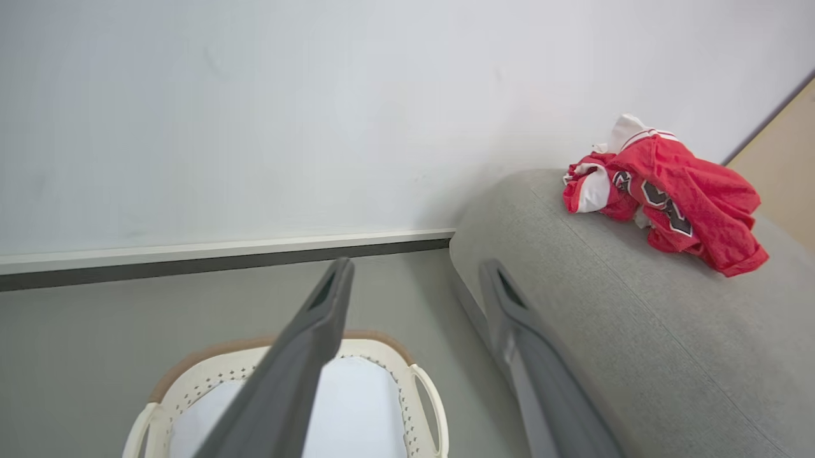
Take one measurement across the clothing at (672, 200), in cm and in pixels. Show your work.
True size ≈ 13.2 cm
Edges: (653, 246), (692, 155)
Size in the image = √((692 − 653)² + (246 − 155)²) = 99 px
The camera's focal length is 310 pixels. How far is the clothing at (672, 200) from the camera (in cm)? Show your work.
Depth = focal length × true size / size in the image = 310 × 13.2 / 99 = 41.3 cm
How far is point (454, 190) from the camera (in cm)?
70.8
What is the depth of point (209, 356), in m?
0.34
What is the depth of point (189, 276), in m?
0.55
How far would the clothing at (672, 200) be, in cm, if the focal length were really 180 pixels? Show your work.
Depth = focal length × true size / size in the image = 180 × 13.2 / 99 = 24.0 cm
